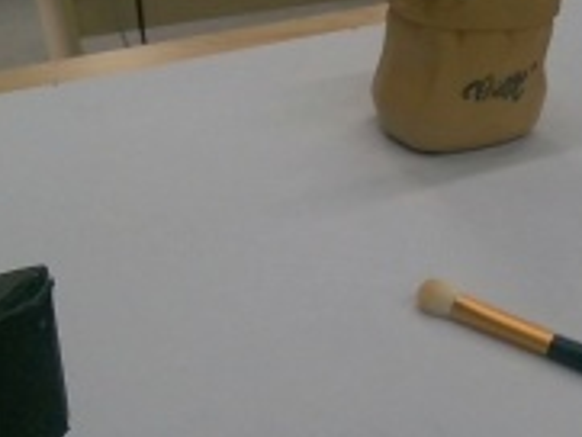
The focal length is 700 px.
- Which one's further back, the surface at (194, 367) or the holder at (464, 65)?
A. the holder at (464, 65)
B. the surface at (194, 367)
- A.
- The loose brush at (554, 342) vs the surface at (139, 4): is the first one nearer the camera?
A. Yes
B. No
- A.
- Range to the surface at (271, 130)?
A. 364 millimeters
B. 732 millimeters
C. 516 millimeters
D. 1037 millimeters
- A.
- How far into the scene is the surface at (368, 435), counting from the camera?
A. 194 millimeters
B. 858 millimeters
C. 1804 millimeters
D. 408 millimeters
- A.
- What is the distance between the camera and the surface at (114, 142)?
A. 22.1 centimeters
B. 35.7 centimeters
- B.
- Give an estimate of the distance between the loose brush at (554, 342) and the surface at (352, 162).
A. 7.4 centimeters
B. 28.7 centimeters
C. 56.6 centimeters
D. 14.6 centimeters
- D.
